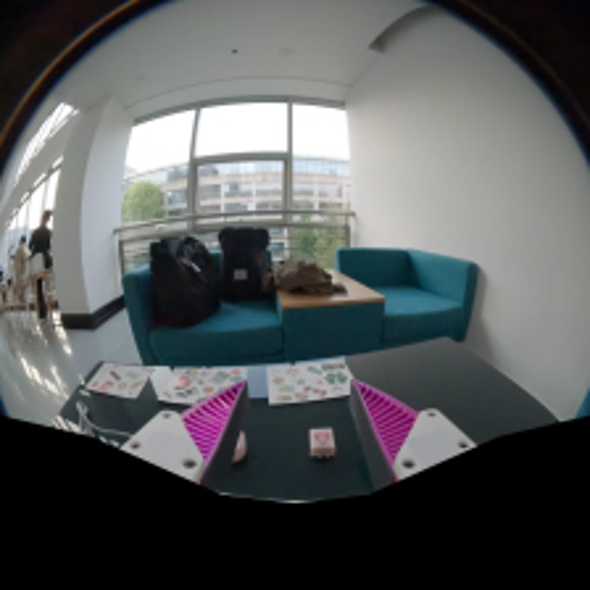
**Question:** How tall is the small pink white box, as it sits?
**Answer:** 29mm

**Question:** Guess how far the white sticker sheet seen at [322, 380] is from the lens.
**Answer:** 526mm

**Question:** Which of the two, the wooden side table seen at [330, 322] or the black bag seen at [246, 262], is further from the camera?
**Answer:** the black bag

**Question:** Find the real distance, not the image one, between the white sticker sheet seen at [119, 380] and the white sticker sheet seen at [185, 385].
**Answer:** 216mm

